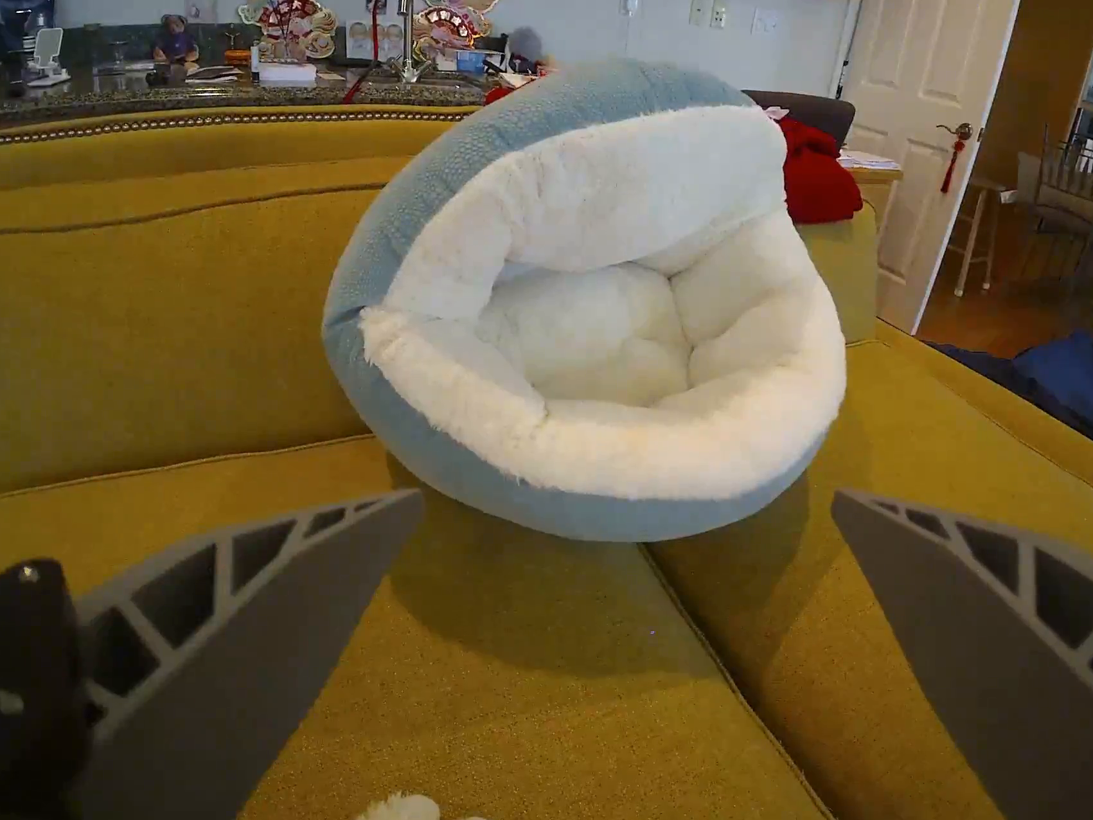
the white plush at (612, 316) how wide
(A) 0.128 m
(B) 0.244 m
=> B
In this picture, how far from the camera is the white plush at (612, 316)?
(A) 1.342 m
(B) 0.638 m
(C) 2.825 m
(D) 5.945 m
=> B
